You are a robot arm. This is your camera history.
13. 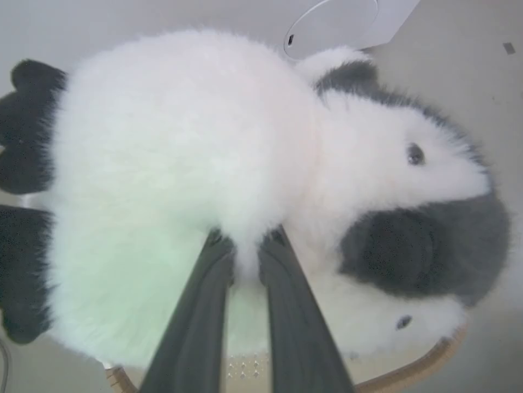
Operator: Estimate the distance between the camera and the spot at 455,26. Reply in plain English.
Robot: Roughly 17.2 inches.
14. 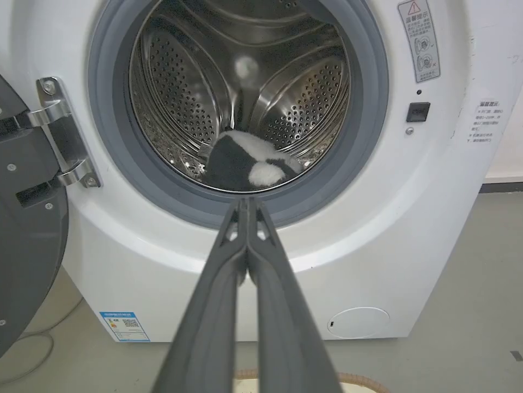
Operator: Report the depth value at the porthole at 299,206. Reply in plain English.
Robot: It's 14.9 inches away.
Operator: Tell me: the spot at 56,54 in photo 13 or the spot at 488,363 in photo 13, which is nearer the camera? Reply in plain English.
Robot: The spot at 56,54 in photo 13 is closer.
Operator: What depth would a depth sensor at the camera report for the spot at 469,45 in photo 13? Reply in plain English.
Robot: Its depth is about 17.0 inches.
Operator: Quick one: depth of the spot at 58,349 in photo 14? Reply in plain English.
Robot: 22.8 inches or so.
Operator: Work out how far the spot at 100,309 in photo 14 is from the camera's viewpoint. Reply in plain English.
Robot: Somewhere near 19.3 inches.
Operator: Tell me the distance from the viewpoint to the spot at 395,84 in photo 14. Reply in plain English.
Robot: It's roughly 11.4 inches from the lens.
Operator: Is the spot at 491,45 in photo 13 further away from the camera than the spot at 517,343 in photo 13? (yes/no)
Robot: Yes.
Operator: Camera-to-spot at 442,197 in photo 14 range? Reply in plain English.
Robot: Close to 13.6 inches.
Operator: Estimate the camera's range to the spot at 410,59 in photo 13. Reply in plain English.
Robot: It's roughly 16.7 inches from the lens.
